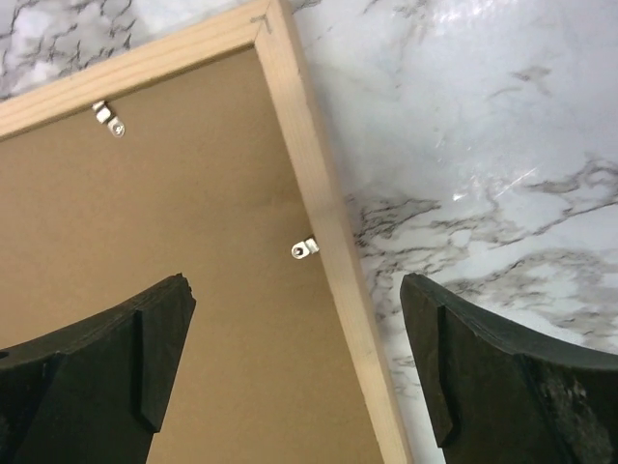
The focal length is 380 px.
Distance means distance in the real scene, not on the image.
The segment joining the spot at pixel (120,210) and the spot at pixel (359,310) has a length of 146mm.
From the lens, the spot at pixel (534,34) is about 153mm away.
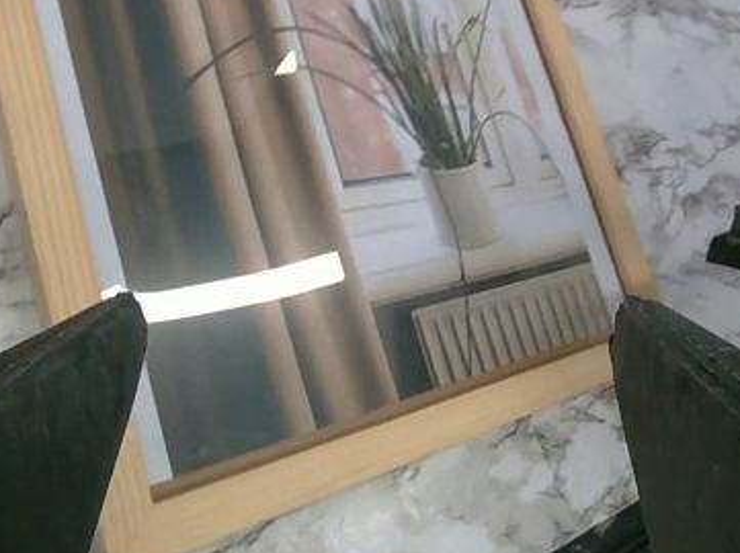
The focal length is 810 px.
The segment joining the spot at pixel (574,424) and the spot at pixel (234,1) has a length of 288mm.
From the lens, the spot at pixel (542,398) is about 427mm away.
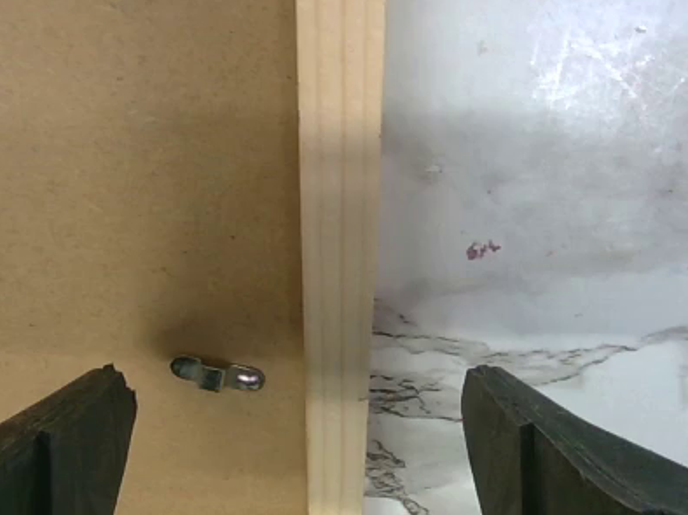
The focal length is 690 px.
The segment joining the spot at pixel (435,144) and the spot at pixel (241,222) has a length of 44mm.
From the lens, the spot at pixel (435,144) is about 144mm away.
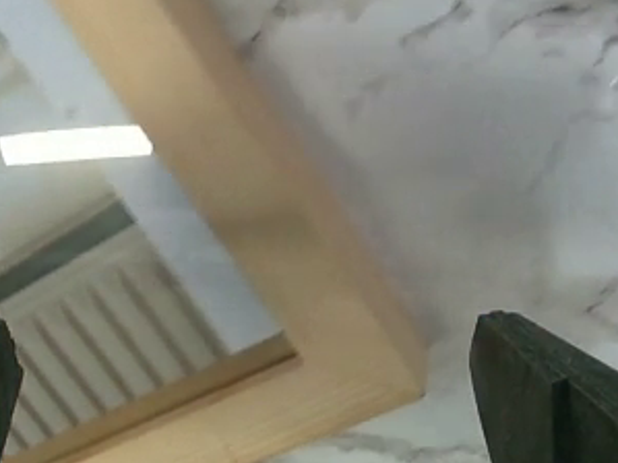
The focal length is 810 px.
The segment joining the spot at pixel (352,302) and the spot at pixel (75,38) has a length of 86mm.
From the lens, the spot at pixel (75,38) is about 180mm away.
